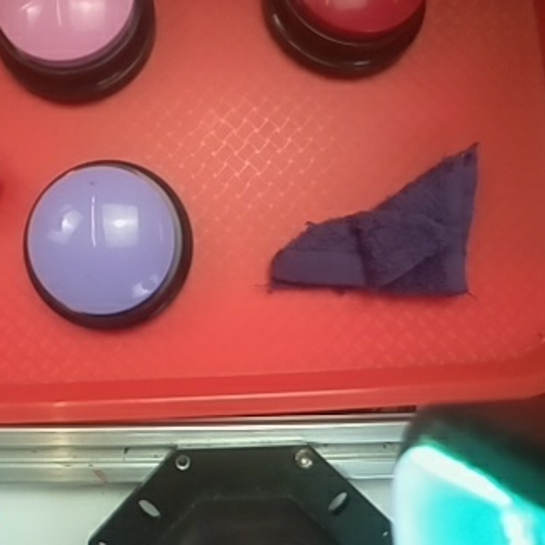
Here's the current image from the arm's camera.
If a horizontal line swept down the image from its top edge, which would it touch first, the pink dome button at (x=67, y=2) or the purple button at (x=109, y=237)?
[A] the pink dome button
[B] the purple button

A

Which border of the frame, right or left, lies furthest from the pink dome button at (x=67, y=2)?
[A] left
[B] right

B

